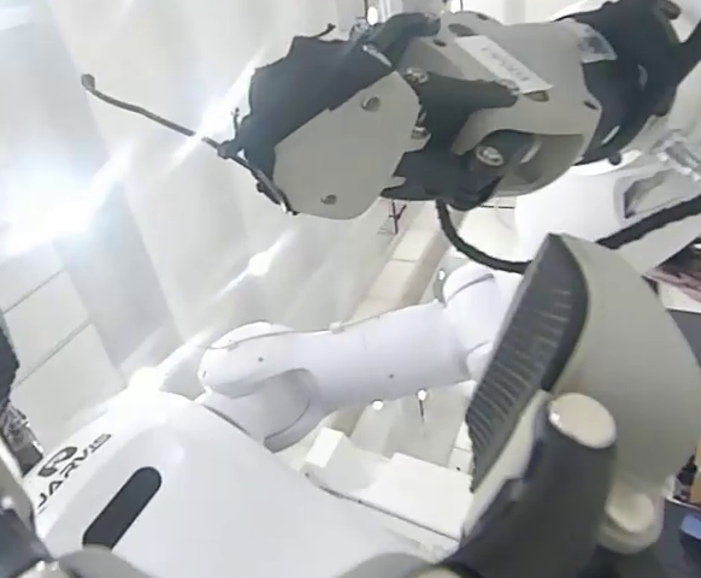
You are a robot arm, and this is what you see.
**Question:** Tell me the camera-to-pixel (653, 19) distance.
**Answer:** around 0.21 metres

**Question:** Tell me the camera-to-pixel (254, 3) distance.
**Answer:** around 5.53 metres

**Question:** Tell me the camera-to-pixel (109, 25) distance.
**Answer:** around 4.28 metres

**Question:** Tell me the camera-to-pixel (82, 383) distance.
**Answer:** around 4.80 metres

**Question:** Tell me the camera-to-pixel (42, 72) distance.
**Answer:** around 3.89 metres

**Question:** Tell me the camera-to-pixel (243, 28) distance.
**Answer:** around 5.49 metres

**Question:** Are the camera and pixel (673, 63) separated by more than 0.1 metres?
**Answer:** yep

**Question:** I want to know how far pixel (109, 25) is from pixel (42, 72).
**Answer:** around 0.80 metres

